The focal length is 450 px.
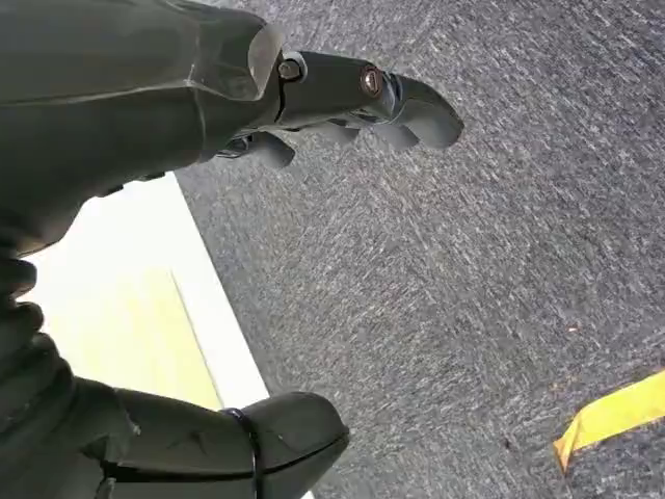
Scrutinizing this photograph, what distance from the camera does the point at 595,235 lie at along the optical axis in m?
0.413

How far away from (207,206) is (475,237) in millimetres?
643

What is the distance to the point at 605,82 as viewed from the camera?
0.395 m

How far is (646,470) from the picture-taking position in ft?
1.306

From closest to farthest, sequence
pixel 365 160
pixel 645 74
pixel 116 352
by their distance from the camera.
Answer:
pixel 645 74
pixel 365 160
pixel 116 352

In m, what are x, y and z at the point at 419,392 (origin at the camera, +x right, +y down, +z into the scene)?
(0.116, 0.191, 0.590)

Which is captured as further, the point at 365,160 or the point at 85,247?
the point at 85,247

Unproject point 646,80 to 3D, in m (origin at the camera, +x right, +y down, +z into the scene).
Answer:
(0.272, -0.146, 0.372)

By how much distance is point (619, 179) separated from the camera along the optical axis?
15.49 inches

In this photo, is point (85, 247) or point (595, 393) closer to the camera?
point (595, 393)

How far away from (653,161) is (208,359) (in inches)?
33.12

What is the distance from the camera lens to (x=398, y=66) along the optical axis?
565 mm

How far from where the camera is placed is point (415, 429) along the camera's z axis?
0.600 m

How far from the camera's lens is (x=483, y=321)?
51.0 cm

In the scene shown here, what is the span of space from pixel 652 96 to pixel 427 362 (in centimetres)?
37.8

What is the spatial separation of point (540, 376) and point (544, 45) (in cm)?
34.0

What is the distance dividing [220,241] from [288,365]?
1.009ft

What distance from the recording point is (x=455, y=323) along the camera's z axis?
1.762ft

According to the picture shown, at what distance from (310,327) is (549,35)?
53.1 centimetres

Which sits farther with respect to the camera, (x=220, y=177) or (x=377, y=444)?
(x=220, y=177)

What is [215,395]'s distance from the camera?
920mm

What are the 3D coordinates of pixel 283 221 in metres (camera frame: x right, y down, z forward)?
(-0.085, -0.048, 0.777)

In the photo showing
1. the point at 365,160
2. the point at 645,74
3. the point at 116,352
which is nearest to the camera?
the point at 645,74
